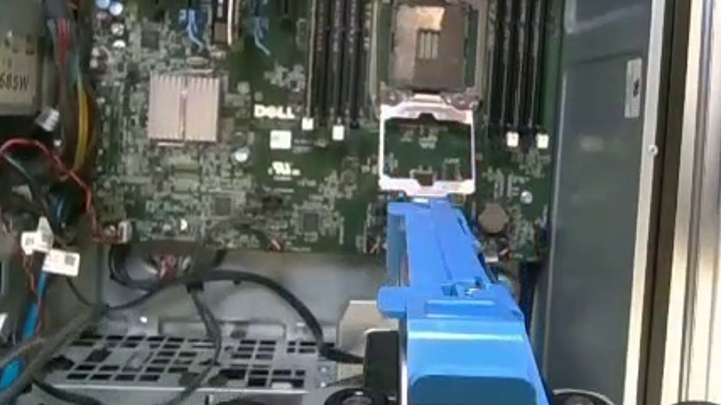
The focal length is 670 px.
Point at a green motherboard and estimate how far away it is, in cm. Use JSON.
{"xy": [328, 0], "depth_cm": 44.6}
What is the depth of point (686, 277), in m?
0.51
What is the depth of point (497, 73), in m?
0.46
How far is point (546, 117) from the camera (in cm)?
46.4
